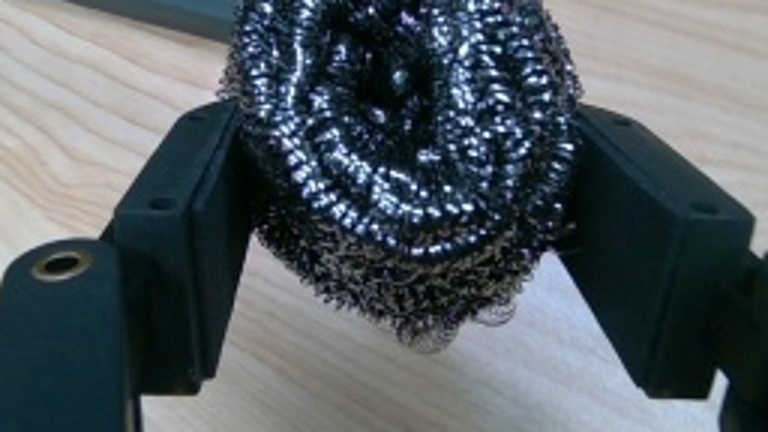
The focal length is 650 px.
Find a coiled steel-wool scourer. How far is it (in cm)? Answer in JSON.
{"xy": [400, 82], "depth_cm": 8.7}
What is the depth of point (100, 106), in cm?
21.3
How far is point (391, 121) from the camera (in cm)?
8.4
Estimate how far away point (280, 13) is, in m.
0.09
